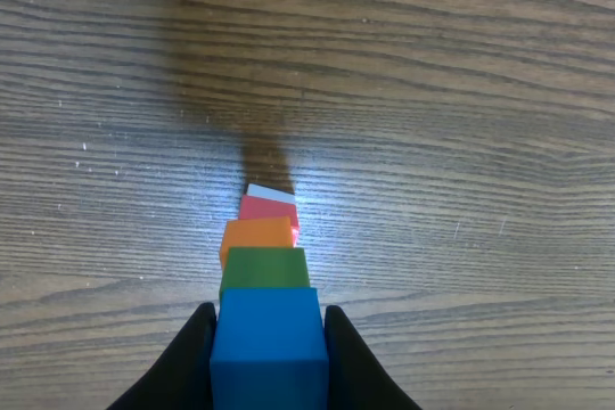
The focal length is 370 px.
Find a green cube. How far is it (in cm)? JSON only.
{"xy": [260, 267], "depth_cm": 11.7}
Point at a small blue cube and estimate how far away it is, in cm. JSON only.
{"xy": [270, 351], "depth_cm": 7.8}
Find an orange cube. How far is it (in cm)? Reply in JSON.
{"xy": [265, 232], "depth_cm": 14.6}
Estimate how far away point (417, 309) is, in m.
0.23
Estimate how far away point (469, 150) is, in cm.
19.6
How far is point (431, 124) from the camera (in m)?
0.19
